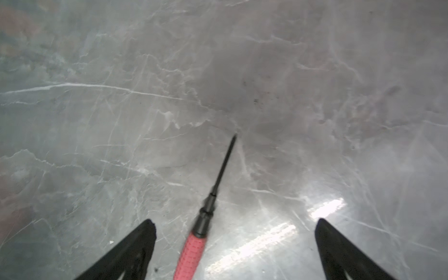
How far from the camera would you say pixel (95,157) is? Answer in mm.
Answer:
Around 226 mm
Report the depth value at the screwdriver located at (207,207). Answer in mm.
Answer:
Around 178 mm
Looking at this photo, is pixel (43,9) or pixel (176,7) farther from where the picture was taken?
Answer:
Pixel (43,9)
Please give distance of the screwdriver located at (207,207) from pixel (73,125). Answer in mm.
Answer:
Around 225 mm
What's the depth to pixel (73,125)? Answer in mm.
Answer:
Around 237 mm
